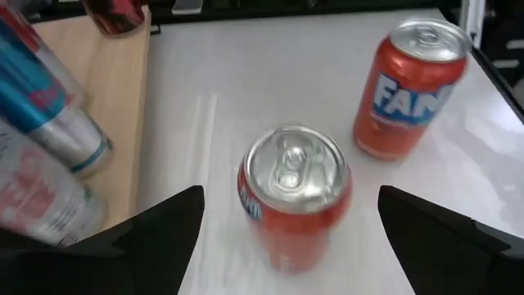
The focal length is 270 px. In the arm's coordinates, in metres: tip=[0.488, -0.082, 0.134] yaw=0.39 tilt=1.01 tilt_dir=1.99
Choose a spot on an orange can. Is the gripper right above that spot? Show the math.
Orange can: at (295, 195)
Spot straight below the gripper: (288, 213)
Gap right in the image ~ 0.004 m
Gap up in the image ~ 0.009 m
Image right, in the arm's axes = (cos(yaw), sin(yaw)) = (cos(0.39), sin(0.39)) = (0.925, 0.380)
Image up, in the arm's axes = (-sin(yaw), cos(yaw)) = (-0.380, 0.925)
Move = gap right * image right + gap up * image up = 0.004 * (0.925, 0.380) + 0.009 * (-0.380, 0.925) = (0.000, 0.010) m
Target = tip + move = (0.488, -0.082) + (0.000, 0.010) = (0.488, -0.072) m
Length of the move = sqrt(0.000**2 + 0.010**2) = 0.010 m
Lined up (within 0.02 m)? 0.010 < 0.02, so yes
